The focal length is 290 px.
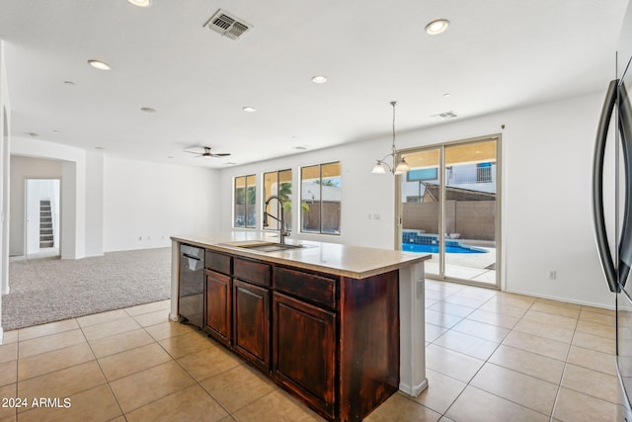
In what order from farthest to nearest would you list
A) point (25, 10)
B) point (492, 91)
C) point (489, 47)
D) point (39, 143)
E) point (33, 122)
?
point (39, 143), point (33, 122), point (492, 91), point (489, 47), point (25, 10)

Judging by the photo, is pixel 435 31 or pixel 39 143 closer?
pixel 435 31

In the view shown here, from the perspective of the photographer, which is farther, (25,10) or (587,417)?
(25,10)

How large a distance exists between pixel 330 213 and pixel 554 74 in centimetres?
492

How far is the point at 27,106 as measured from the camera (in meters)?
4.17

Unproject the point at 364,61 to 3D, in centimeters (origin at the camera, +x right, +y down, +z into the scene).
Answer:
(50, -154, 295)

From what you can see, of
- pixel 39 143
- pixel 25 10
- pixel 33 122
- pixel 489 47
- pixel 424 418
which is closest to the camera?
pixel 424 418

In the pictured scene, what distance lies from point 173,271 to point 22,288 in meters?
3.18

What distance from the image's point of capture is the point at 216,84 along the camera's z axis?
3510 millimetres

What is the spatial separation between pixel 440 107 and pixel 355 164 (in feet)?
8.22

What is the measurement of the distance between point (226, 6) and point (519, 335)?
393 cm

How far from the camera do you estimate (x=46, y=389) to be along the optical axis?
1.96m

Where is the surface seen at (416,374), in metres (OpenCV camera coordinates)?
(0.67, 1.09, 1.92)

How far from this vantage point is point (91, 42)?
8.47ft

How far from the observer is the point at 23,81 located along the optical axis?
3369mm

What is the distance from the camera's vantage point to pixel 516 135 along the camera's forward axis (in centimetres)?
428

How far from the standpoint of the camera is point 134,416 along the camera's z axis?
1.70m

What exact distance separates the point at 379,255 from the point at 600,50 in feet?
9.89

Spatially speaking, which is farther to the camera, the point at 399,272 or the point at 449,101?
the point at 449,101

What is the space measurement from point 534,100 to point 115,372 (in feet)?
18.4

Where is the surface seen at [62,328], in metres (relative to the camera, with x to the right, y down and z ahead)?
(-2.65, 1.23, 2.99)

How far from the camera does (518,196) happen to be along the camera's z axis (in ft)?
14.0

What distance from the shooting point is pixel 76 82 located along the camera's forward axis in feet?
11.2
